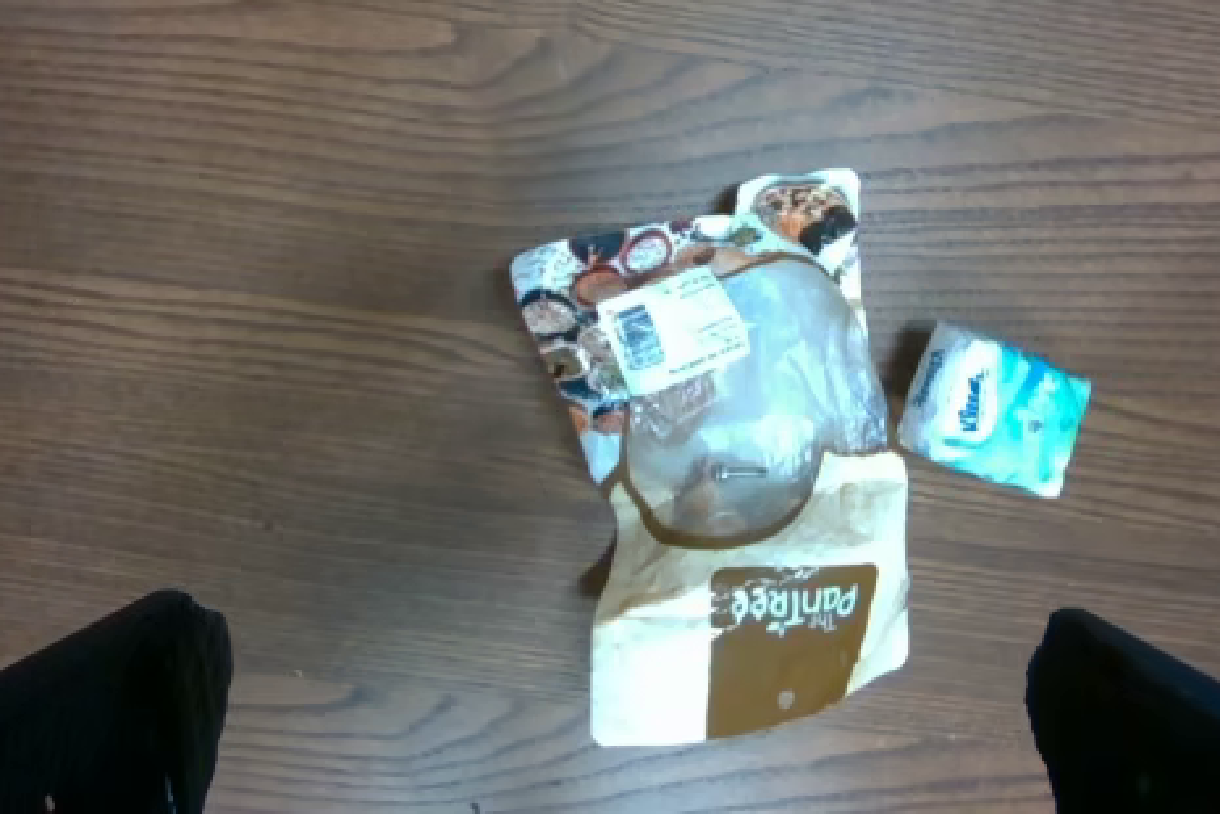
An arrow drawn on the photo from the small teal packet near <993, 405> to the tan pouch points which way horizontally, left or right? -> left
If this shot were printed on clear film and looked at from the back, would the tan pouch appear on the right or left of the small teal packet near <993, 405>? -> right
